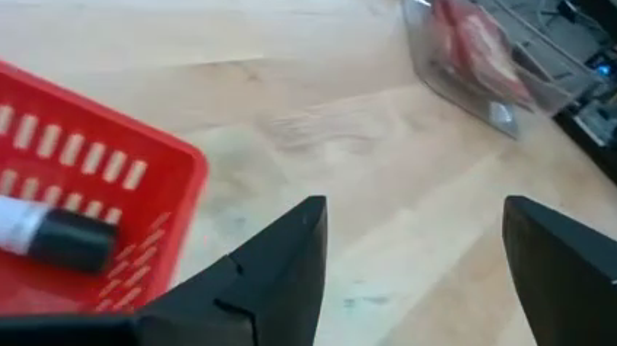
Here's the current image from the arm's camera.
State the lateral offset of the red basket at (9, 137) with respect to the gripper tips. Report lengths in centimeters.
12.6 left
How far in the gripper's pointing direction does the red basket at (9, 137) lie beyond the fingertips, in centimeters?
4.3
